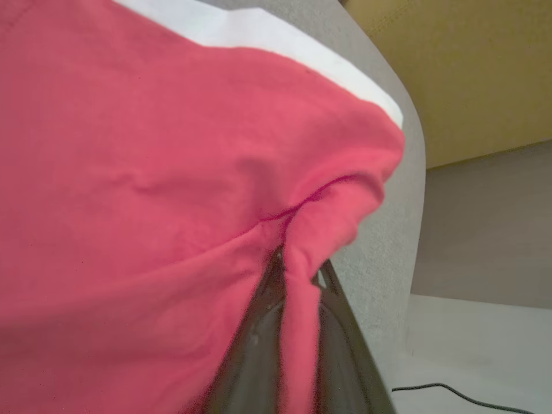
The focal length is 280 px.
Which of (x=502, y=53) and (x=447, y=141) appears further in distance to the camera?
(x=447, y=141)

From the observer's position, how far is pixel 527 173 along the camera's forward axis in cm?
39.5

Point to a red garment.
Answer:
(100, 190)

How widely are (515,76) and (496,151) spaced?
147 mm

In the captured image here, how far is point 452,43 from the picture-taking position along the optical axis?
31.4 cm

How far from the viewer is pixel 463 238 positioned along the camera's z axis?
0.440 meters

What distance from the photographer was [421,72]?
0.356 meters

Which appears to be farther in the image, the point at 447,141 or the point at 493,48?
the point at 447,141

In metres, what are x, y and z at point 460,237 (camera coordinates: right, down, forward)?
(0.306, 0.049, 0.446)

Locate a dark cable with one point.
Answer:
(455, 394)

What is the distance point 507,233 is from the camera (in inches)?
15.28

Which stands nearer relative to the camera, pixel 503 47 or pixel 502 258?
pixel 503 47

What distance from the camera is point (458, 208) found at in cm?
46.5

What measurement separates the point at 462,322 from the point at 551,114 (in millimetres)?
408

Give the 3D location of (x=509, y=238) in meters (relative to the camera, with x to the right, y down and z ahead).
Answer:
(0.340, 0.046, 0.384)

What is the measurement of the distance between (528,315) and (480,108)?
418mm

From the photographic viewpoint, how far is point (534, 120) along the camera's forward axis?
1.167ft

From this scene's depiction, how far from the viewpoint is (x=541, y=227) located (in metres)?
0.354

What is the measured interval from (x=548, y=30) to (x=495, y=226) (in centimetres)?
25.8
